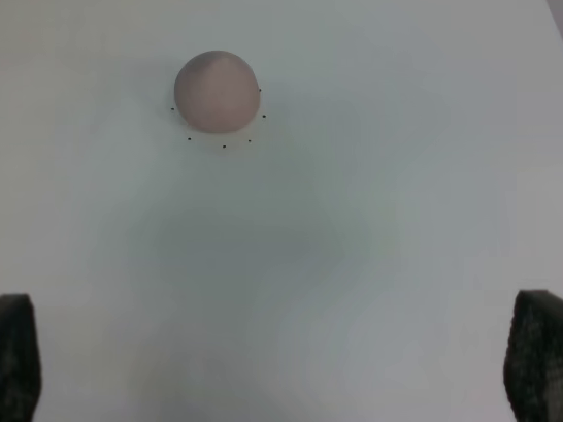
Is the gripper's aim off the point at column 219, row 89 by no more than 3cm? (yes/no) No.
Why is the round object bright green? It isn't green; it's pinkish.
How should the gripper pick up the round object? Center over it, then close gently.
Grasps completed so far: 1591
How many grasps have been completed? So far, 1591 grasps have been completed.
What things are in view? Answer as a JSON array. ["pinkish round object", "pale surface", "two dark gripper fingers", "small dark specks"]
